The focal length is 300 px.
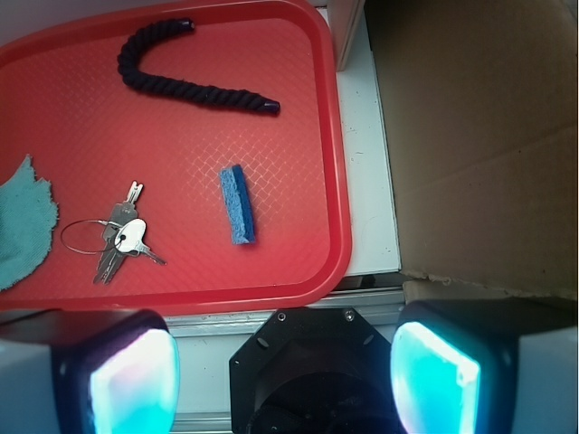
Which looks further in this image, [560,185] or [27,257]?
[27,257]

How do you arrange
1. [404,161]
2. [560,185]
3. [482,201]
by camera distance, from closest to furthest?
[560,185] → [482,201] → [404,161]

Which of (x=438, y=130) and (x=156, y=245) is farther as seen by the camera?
(x=156, y=245)

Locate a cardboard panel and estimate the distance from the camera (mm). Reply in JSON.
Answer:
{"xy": [479, 135], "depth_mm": 165}

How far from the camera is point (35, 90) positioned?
0.300 m

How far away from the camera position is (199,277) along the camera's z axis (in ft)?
0.940

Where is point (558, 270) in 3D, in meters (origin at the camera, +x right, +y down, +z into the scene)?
(0.128, 0.022, 0.122)

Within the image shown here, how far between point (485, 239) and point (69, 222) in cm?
35.4

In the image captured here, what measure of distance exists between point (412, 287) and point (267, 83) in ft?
0.789

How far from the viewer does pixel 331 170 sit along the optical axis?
0.929ft

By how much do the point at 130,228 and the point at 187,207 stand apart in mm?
60

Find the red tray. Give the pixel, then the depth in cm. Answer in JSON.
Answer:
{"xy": [336, 181], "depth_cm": 28.0}

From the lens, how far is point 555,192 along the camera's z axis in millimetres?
120

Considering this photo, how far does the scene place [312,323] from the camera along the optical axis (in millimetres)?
265

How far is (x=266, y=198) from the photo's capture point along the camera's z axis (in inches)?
11.43

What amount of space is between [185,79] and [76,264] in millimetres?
217

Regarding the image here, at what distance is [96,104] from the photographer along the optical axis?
0.976ft

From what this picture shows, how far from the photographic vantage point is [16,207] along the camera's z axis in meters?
0.296

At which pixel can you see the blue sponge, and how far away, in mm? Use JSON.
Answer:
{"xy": [238, 205], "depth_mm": 274}

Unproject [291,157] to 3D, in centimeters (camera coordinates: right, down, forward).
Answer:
(1.6, -6.2, 29.2)
